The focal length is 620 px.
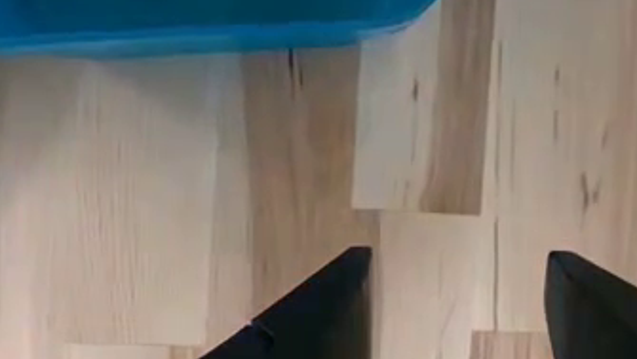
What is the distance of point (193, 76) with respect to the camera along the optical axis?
0.207 meters

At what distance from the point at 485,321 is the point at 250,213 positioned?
0.088 m

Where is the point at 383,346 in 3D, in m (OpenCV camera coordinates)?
(0.022, 0.056, 0.207)

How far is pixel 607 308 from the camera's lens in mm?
77

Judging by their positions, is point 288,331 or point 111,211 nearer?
point 288,331

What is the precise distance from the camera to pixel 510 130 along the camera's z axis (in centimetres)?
20.4

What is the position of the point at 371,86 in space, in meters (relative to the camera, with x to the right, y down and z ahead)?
(0.018, -0.031, 0.206)

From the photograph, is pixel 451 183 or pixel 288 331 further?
pixel 451 183

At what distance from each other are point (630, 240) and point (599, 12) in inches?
3.20

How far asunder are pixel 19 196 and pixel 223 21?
0.084 meters

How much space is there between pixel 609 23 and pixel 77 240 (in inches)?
7.55

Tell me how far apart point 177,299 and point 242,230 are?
1.18 inches

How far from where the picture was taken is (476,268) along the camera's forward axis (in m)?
0.206

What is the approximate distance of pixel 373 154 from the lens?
20.6cm

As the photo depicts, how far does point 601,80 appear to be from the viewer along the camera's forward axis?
7.98 inches

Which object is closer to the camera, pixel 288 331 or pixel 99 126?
pixel 288 331

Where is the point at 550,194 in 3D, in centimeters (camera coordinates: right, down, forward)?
(8.0, 0.5, 20.4)

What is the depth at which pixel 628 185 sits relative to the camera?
0.203 meters

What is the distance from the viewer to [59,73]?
0.209 m

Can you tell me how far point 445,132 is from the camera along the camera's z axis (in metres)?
0.205

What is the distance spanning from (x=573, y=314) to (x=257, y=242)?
0.434 feet
